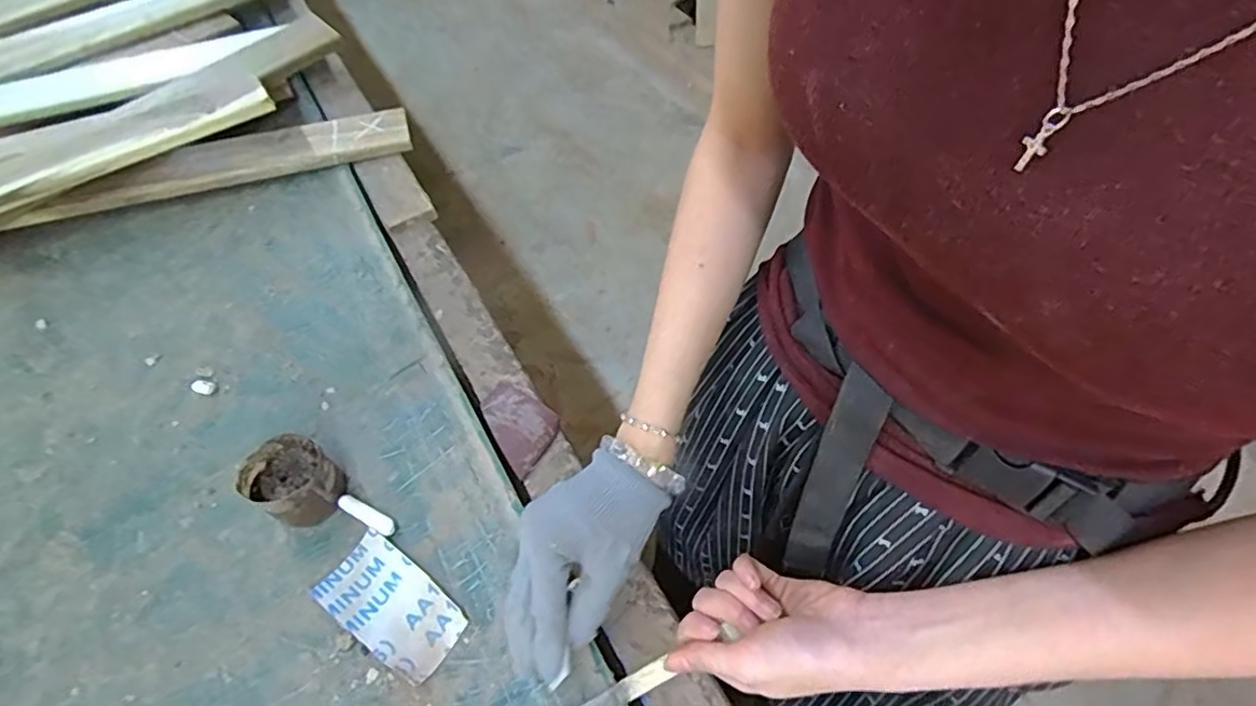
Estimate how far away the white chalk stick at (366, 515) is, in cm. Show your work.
Endpoints: (338, 499), (395, 531)
Real size: about 4.7 cm
Size in the image = sqrt((395 - 338)^2 + (531 - 499)^2) = 65 px
Focal length: about 630 px
Distance from the camera = focal length * real size / size in the image = 630 * 4.7 / 65 = 45.6 cm
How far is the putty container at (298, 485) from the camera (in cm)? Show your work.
Endpoints: (252, 452), (338, 509)
Real size: about 7.4 cm
Size in the image = sqrt((338 - 252)^2 + (509 - 452)^2) = 103 px
Distance from the camera = focal length * real size / size in the image = 630 * 7.4 / 103 = 45.3 cm
